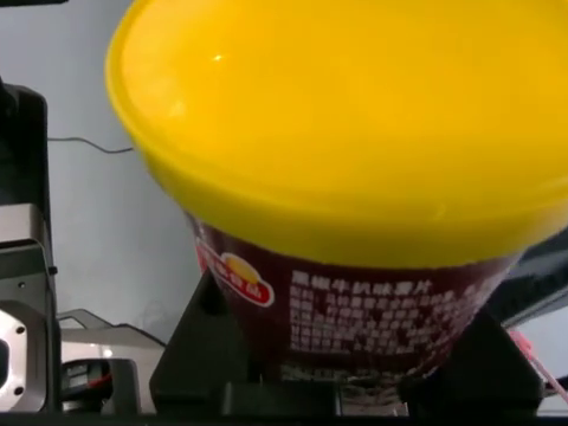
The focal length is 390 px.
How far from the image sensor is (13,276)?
1.397 ft

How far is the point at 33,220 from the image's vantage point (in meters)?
0.432

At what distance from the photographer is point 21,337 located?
39.1cm

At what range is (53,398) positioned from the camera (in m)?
0.379

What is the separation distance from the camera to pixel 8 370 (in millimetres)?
378

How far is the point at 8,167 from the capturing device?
1.509ft

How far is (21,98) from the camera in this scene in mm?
507

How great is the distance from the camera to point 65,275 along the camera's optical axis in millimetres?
1173

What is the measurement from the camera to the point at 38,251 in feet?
1.400

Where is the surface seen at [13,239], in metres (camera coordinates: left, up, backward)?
(0.288, -0.028, -0.416)
